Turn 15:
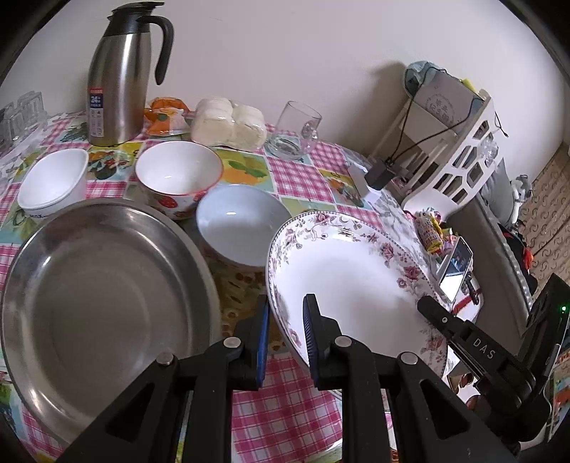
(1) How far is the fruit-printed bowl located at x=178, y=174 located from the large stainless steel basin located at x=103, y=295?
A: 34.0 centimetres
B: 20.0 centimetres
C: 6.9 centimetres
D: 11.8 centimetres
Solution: B
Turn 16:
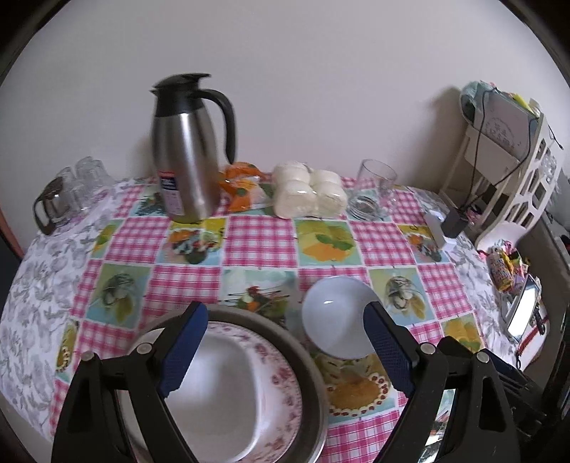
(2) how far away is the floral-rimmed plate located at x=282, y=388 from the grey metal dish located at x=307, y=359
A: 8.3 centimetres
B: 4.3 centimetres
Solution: B
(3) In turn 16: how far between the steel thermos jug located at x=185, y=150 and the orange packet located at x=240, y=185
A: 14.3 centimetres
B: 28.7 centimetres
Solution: A
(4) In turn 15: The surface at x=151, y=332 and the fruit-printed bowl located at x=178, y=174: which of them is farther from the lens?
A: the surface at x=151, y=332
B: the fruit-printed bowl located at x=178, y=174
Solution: B
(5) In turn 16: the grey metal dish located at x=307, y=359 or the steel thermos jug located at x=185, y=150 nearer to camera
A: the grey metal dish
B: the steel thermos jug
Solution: A
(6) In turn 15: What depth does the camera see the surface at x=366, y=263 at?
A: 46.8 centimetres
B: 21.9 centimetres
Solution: B
